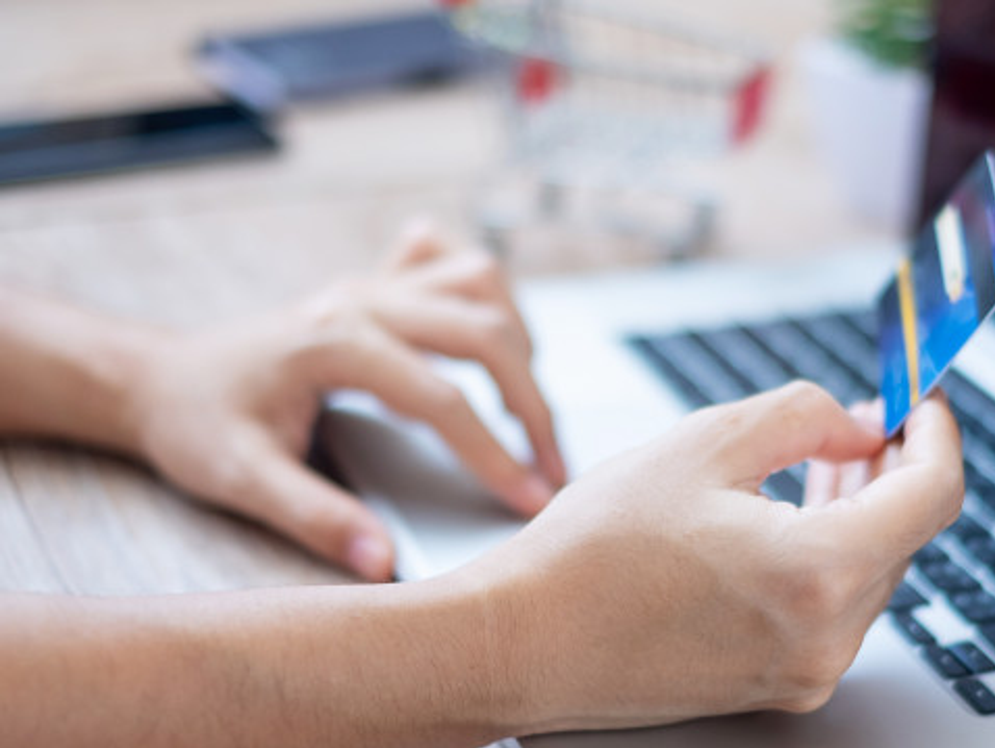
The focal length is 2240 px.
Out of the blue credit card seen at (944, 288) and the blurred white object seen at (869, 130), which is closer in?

The blue credit card.

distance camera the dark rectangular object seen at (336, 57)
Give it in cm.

117.0 centimetres.

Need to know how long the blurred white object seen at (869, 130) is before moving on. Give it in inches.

3.6 inches.

